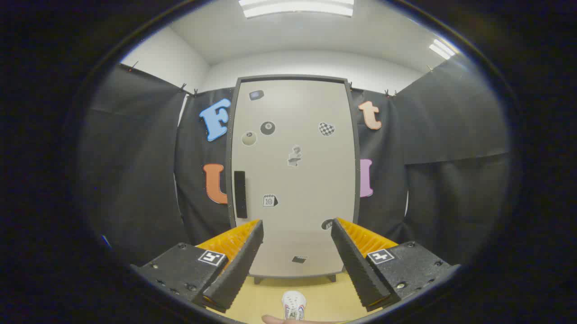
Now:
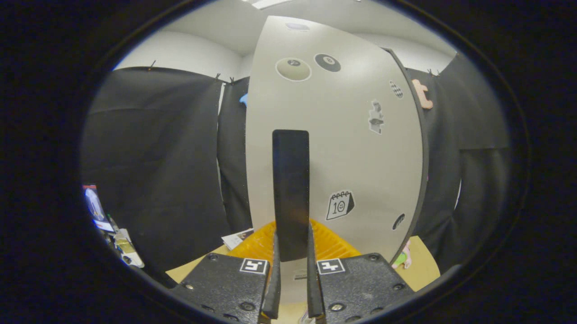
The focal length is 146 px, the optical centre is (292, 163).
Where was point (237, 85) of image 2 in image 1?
[199, 98]
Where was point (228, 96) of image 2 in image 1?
[189, 108]
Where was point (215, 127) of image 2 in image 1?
[177, 140]
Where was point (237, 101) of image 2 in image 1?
[197, 115]
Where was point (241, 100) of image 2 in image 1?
[201, 114]
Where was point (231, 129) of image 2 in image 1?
[190, 143]
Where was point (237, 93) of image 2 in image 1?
[198, 106]
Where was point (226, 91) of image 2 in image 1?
[188, 102]
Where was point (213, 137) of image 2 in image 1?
[175, 149]
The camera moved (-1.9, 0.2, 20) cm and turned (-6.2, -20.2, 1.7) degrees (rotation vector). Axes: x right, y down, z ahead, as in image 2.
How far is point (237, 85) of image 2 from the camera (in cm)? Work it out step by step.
Match in image 1: (199, 98)
Lens distortion: too large to triangulate
Depth by eye ≈ 98.2 cm
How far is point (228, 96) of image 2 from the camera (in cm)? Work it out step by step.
Match in image 1: (189, 108)
Lens distortion: too large to triangulate
Depth by eye ≈ 99.2 cm
